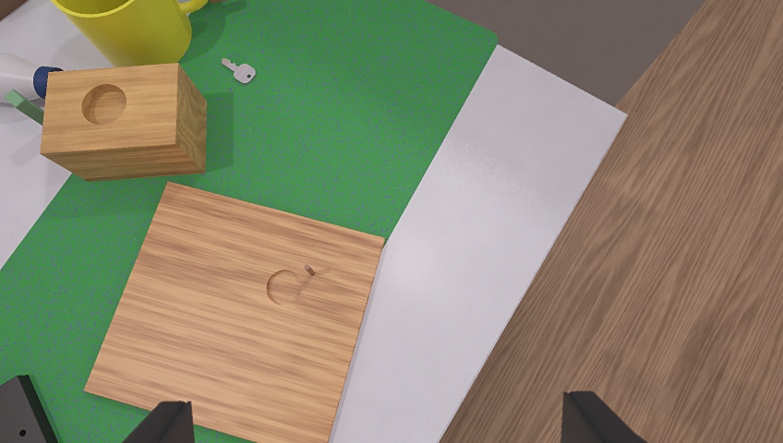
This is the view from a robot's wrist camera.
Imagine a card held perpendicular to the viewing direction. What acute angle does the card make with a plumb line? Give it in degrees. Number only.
75
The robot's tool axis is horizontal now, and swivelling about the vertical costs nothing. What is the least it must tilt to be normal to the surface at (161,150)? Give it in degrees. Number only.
0
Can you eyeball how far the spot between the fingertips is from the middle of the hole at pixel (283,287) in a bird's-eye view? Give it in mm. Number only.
120
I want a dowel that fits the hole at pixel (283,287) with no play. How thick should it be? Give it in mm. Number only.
31
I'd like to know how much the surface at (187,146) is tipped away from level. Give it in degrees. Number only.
90
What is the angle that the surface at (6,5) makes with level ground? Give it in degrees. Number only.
90
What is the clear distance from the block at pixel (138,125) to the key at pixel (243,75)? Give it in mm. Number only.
36
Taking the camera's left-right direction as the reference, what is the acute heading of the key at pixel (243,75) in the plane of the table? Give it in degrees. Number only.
35
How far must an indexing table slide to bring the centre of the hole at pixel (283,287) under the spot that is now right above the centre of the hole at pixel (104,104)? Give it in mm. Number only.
204
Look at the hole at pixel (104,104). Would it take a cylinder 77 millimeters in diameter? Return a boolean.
False
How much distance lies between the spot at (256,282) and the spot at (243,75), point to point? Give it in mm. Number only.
207
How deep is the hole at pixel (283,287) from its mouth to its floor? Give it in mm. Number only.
6
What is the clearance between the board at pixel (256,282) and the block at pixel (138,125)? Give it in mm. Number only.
8
